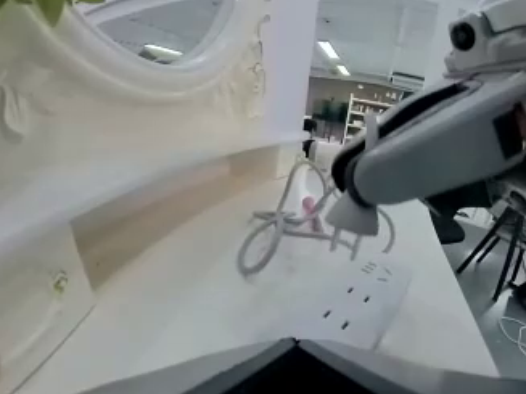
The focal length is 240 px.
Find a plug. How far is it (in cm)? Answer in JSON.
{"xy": [356, 217], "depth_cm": 11.5}
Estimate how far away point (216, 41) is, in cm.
37.3
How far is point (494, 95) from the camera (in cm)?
7.5
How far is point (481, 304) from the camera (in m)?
1.655
